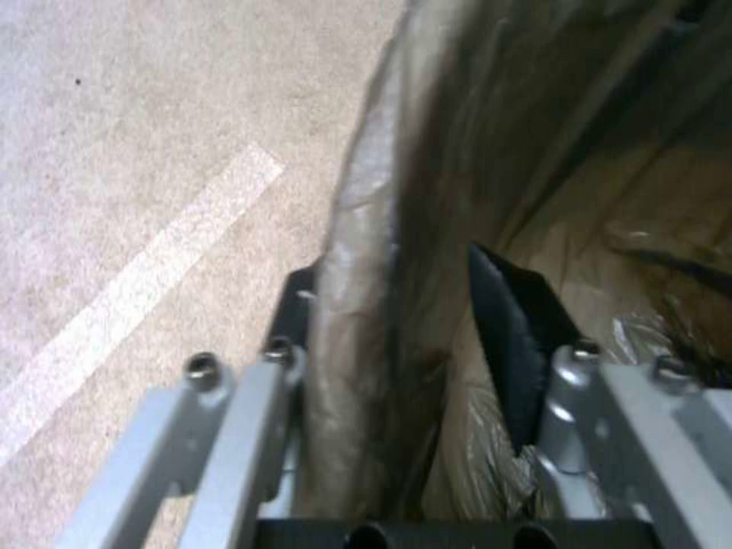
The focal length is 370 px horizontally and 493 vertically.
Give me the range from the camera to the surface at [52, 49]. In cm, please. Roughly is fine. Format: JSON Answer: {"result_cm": 36}
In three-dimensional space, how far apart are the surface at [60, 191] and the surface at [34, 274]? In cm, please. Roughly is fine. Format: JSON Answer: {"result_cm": 6}
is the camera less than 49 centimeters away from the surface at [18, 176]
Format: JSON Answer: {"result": true}
